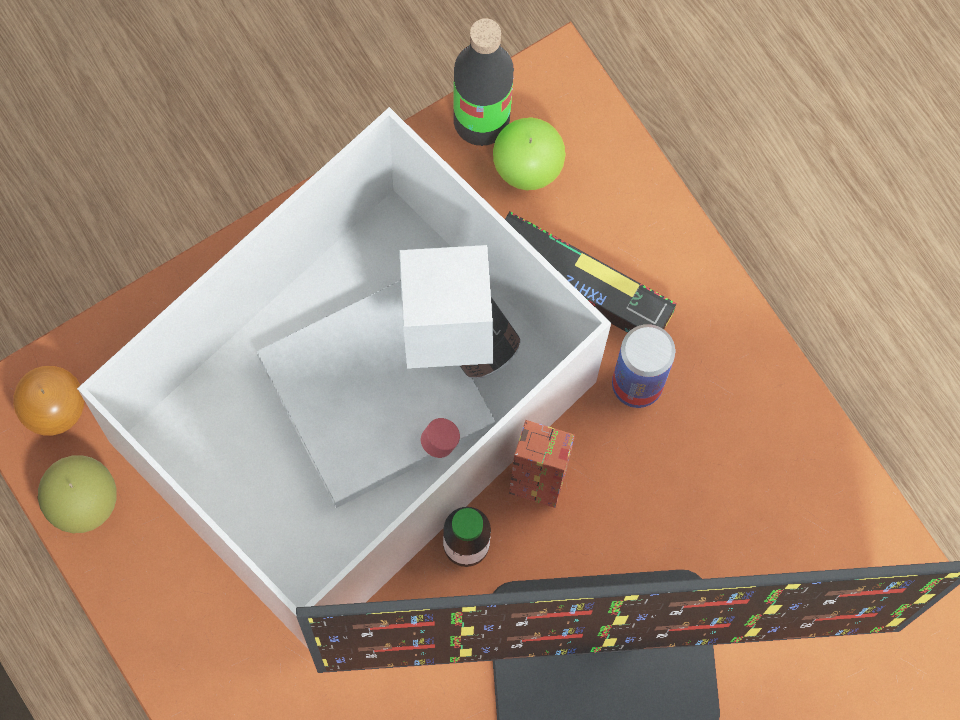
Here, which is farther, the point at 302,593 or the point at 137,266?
the point at 137,266

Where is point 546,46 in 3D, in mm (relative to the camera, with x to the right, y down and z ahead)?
(71, -335, 2506)

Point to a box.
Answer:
(540, 463)

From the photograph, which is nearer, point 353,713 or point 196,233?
point 353,713

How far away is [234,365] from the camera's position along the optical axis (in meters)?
2.41

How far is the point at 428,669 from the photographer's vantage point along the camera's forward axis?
7.647 feet

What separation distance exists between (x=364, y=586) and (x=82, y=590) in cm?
29.8

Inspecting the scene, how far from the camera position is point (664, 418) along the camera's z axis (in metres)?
2.40

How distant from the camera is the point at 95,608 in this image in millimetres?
2341

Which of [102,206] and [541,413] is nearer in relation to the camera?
[541,413]

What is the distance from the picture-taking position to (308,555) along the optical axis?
235.6cm

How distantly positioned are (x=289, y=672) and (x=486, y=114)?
0.60m

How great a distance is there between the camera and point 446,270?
2.20 m

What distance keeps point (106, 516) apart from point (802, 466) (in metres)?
0.70

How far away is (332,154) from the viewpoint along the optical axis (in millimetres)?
3145

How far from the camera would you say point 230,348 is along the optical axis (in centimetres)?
241.0

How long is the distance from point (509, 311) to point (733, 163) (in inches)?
32.17

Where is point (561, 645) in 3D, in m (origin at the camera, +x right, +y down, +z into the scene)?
(0.076, 0.265, 2.175)
